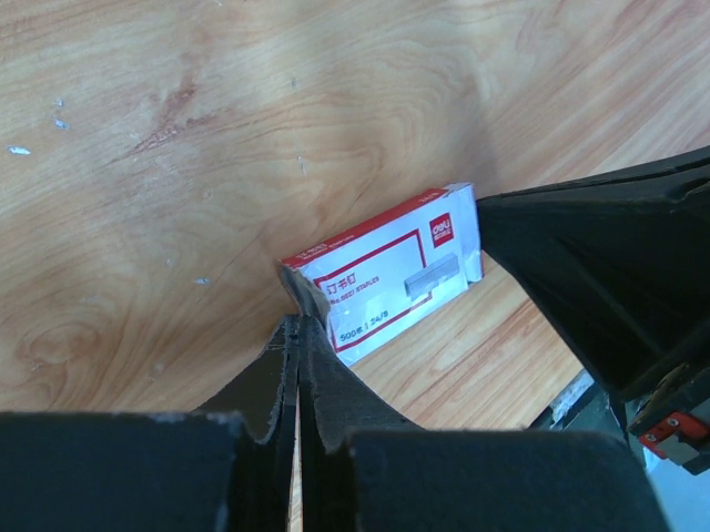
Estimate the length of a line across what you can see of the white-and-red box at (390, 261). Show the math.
Actual span ≈ 3.9 cm
Edge pixels: (370, 220), (418, 319)
Span in the image = √((418 − 370)² + (319 − 220)²) = 110 px
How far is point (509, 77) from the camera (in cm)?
18.5
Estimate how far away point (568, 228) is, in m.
0.147
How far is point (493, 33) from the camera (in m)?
0.176
